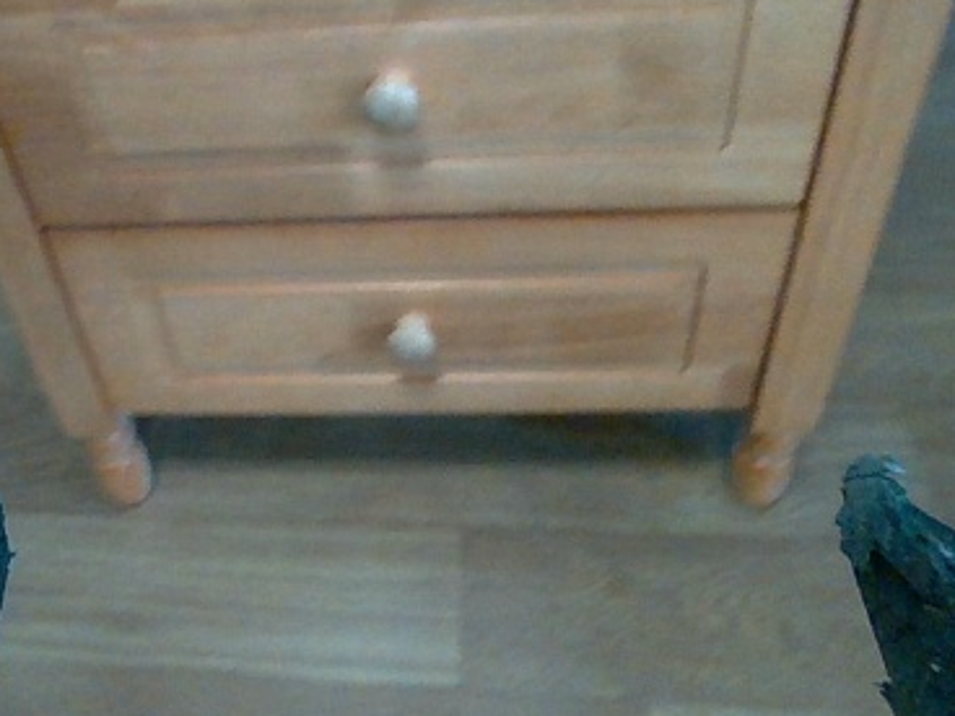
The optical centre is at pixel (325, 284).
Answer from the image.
How far is the round knob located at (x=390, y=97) from the fingertips along the camera's axes (x forward, y right, z up)? Express x, y, z in centimeters as the signed offset from the fingertips to it.
Answer: (33.7, 1.9, 10.2)
